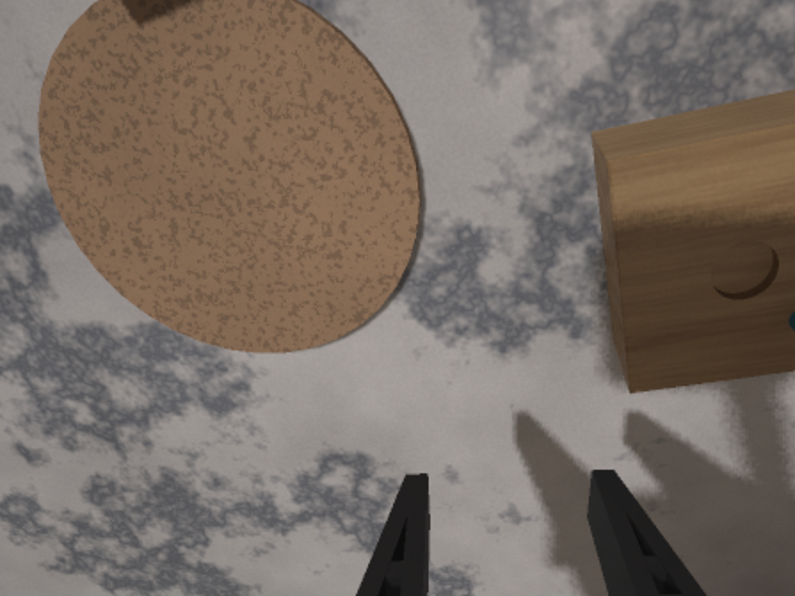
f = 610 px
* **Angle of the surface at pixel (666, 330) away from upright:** 90 degrees
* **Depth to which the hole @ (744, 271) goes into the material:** 0.003 metres
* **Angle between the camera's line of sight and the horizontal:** 62 degrees
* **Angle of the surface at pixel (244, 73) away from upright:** 90 degrees
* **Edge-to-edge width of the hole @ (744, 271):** 0.014 metres
